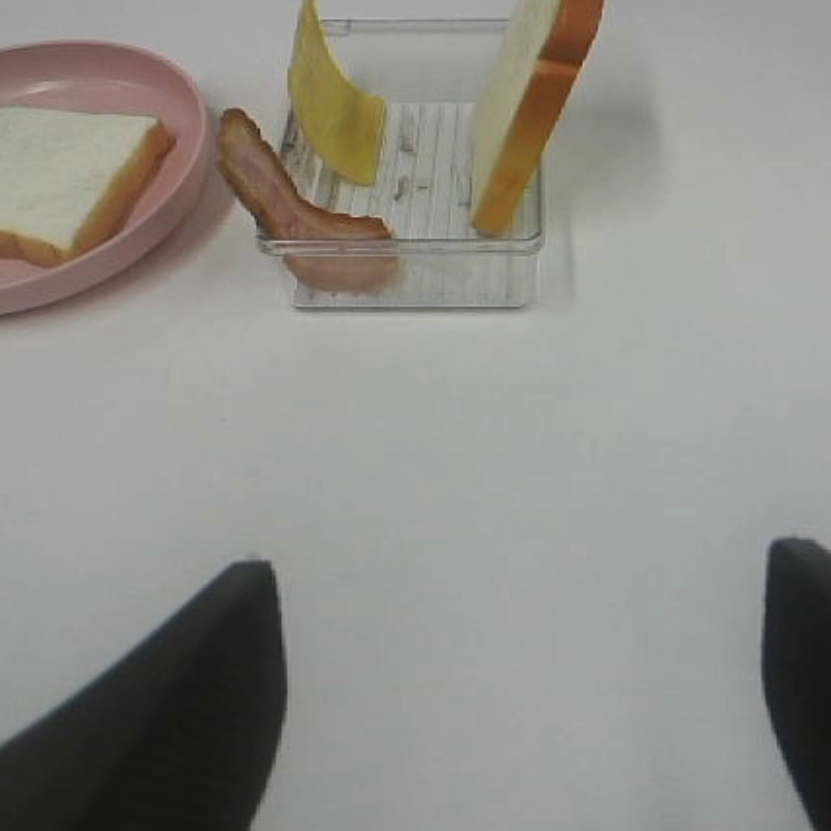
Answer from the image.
> How would the gripper need to translate, in its own coordinates, for its tips to touch the crust near column 579, row 12? Don't use digits.
Right: three centimetres, up: six centimetres and forward: thirty-two centimetres
